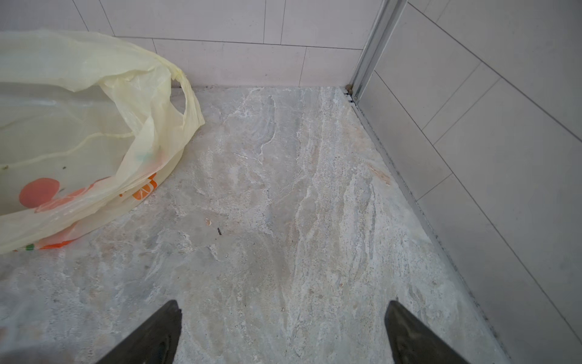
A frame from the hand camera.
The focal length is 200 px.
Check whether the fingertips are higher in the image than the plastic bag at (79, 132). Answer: No.
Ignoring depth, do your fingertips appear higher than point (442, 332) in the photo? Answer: Yes.
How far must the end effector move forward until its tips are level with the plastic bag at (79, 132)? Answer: Around 11.2 inches.
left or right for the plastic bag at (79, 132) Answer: Left.
